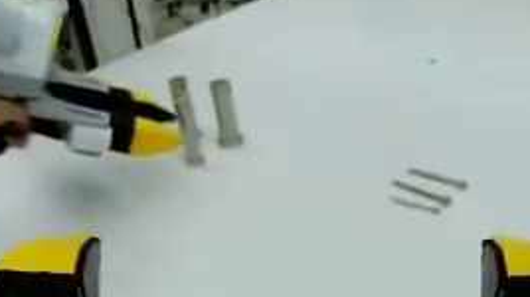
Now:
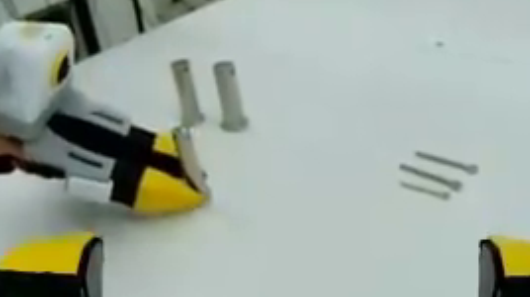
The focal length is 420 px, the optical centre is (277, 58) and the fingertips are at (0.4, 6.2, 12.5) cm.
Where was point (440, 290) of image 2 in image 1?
out of view
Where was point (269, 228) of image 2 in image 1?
[264, 242]
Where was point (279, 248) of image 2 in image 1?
[274, 261]
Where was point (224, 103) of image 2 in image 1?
[220, 121]
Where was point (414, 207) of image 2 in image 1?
[407, 223]
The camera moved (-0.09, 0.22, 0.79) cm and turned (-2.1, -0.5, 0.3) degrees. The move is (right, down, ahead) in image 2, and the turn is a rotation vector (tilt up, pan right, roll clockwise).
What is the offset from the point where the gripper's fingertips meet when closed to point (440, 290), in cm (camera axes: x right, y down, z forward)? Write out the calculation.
In image 1: out of view, so can't triangulate
Depth: about 19.8 cm
Right of the camera: about 9.1 cm
Down from the camera: about 13.0 cm
Offset = (right, down, depth) - fingertips = (9.1, 13.0, 19.8) - (0.4, 6.2, 12.5) = (8.7, 6.8, 7.3) cm
Between the fingers? no
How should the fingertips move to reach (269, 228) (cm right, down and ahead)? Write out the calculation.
In image 1: (264, 242)
Lens distortion: too large to triangulate
Depth: about 26.7 cm
Right of the camera: about -0.5 cm
Down from the camera: about 11.5 cm
Offset = (right, down, depth) - fingertips = (-0.5, 11.5, 26.7) - (0.4, 6.2, 12.5) = (-0.9, 5.3, 14.2) cm
Between the fingers? no
